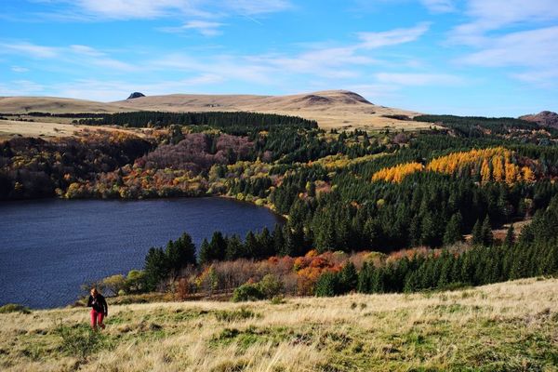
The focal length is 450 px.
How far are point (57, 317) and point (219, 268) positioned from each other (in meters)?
46.8

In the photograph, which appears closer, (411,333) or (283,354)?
(283,354)

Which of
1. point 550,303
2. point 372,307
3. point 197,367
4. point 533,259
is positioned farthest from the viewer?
point 533,259

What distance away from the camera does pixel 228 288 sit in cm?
6906

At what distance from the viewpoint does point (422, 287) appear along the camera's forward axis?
55312 millimetres

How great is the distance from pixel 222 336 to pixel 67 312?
1995cm

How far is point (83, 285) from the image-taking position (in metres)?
72.5

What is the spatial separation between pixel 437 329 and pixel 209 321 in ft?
31.9

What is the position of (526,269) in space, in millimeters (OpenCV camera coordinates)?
(30323, 10184, 55250)

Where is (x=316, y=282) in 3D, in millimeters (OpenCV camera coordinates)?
(5234, 13375, 62750)

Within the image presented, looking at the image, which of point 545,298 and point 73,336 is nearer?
point 73,336

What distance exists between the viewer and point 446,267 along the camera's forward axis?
56688 mm

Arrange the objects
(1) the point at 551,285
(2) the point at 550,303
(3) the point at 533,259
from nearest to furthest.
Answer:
(2) the point at 550,303 → (1) the point at 551,285 → (3) the point at 533,259

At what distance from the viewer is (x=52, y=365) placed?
13.2 meters

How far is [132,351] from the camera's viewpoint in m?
13.9

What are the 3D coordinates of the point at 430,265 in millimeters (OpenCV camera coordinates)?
(19661, 10345, 58750)

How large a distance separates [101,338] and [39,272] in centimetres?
7196

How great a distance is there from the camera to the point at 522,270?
5525cm

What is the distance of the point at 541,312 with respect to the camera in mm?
17484

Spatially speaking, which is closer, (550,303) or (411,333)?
(411,333)

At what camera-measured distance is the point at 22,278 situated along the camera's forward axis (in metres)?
76.5

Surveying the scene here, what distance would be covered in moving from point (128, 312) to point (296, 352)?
16.8 meters

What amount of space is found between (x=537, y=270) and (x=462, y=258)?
9182 mm
